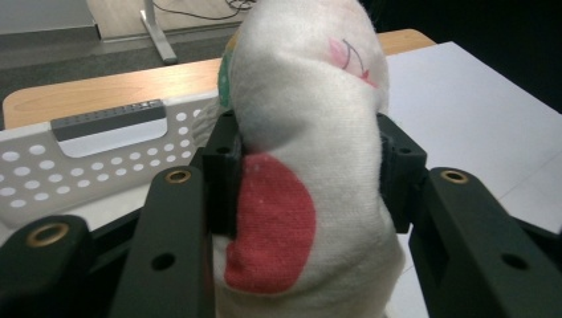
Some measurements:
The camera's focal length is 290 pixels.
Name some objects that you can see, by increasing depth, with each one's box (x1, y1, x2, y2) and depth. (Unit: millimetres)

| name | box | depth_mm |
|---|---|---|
| white plastic basket | [0, 91, 216, 242] | 217 |
| white paper sheet | [388, 42, 562, 232] | 466 |

